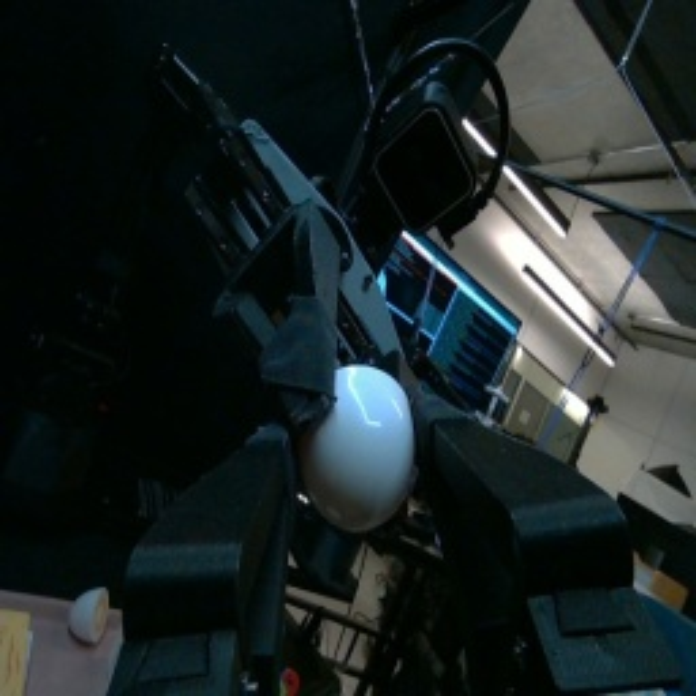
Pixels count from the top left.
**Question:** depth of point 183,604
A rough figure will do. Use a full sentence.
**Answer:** The distance from the camera to point 183,604 is 7cm.

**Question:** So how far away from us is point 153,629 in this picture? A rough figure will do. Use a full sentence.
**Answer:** The estimated depth of point 153,629 from the camera is 7cm.

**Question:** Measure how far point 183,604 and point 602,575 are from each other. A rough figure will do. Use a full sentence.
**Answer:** A straight line from point 183,604 to point 602,575 would be 7cm long.

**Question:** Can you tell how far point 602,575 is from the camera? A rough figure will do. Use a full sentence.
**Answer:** Along the camera's viewing axis, point 602,575 is 7cm out.

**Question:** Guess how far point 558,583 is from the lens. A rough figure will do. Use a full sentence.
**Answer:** Point 558,583 appears at a camera distance of 7cm.

